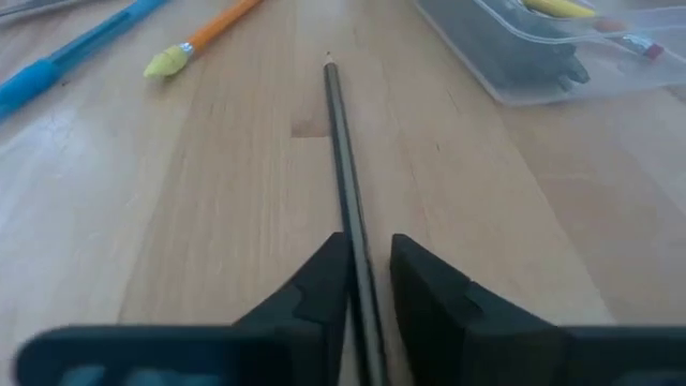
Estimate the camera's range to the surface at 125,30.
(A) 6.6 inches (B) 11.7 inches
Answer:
(A)
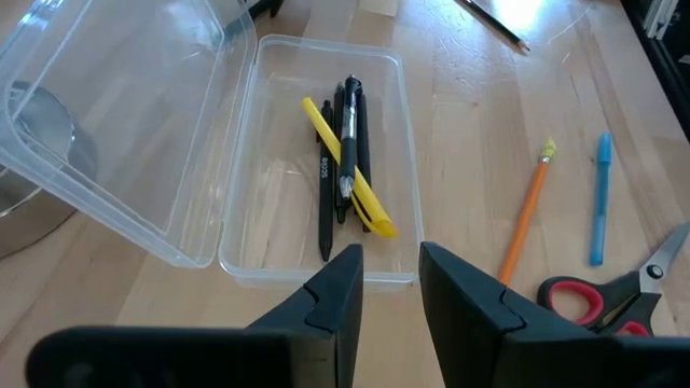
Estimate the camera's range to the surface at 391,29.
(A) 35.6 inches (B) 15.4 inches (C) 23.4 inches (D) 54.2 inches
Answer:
(B)
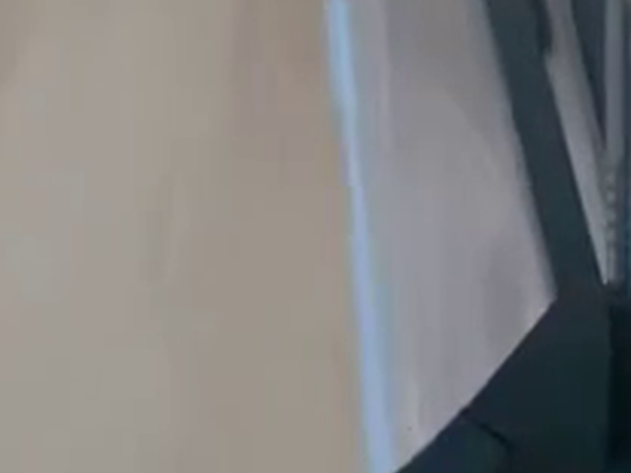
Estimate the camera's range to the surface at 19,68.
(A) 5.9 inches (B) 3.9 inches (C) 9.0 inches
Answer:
(C)
